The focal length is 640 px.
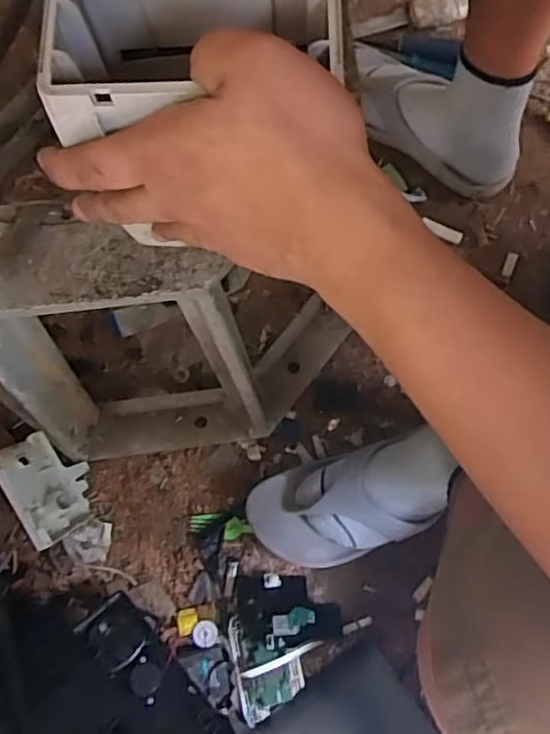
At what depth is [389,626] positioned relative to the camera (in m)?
0.675

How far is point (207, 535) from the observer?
70.4 cm

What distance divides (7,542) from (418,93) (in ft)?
2.083

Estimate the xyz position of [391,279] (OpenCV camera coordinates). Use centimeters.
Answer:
(3.8, -2.8, 20.3)

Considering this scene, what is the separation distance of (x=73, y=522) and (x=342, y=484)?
0.284 meters

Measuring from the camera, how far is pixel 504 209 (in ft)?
2.498

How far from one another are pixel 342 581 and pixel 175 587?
7.08 inches

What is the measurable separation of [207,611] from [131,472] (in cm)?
16.9

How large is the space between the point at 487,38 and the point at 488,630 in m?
0.543

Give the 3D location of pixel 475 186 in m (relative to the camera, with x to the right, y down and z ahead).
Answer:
(0.241, -0.216, 0.752)

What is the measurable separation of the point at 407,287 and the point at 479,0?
500mm

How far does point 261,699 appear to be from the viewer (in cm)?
65.8

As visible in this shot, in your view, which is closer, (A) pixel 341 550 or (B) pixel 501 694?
(B) pixel 501 694

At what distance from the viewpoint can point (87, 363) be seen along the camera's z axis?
75.0 cm

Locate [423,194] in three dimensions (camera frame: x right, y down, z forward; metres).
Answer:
(0.184, -0.213, 0.774)

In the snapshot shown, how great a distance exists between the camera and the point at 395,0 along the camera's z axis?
2.662ft

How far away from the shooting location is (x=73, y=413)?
25.01 inches

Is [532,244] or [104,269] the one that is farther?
[532,244]

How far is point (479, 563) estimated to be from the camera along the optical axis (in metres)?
0.264

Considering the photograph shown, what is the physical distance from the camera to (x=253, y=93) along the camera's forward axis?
21.5cm

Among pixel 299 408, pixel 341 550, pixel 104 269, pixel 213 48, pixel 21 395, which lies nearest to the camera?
pixel 213 48

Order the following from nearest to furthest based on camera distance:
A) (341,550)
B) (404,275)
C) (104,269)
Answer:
(404,275), (104,269), (341,550)

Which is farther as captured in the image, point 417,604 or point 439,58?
point 439,58
